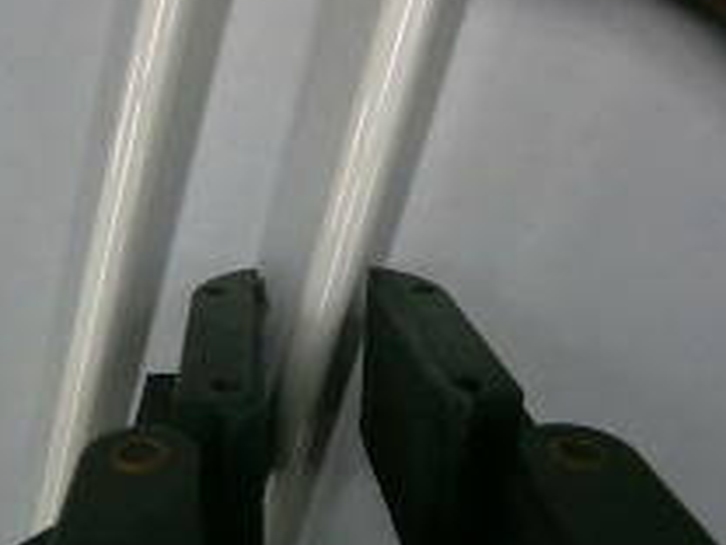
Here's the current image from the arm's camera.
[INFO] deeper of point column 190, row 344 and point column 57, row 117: point column 57, row 117
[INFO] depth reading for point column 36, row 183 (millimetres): 108
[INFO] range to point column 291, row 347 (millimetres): 95
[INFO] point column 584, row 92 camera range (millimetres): 114
